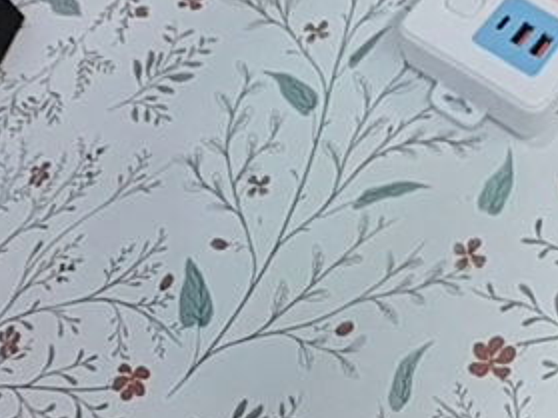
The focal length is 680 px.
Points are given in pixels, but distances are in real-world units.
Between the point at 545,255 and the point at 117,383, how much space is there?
20.4cm

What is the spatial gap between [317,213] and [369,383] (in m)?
0.080

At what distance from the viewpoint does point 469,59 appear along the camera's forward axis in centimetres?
28.2

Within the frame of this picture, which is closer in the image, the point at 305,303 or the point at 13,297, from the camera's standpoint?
the point at 305,303

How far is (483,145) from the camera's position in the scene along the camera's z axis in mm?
300

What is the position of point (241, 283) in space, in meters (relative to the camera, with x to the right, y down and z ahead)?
(-0.017, 0.033, 0.310)

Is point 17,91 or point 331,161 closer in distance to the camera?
point 331,161

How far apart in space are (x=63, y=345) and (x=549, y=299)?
0.752ft

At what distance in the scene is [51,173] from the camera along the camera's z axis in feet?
1.176

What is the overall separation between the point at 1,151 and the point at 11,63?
59 millimetres

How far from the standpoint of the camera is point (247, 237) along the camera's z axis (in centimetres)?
31.6

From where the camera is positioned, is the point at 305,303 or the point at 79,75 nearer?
the point at 305,303

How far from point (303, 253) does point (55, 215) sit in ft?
0.451

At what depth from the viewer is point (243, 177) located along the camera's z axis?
32.7 centimetres

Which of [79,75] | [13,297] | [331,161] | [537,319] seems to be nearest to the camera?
[537,319]

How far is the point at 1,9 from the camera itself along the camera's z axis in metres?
0.383

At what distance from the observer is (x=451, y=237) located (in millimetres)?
290

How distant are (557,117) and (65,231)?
25.0cm

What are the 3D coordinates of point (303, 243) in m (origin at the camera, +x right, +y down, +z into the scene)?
(0.011, 0.015, 0.308)

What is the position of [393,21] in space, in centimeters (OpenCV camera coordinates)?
(5.6, -9.6, 33.4)

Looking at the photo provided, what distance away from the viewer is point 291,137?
1.073 ft

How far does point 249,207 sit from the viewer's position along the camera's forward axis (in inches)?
12.64

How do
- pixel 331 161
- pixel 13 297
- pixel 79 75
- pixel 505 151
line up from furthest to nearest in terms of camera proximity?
pixel 79 75 → pixel 13 297 → pixel 331 161 → pixel 505 151
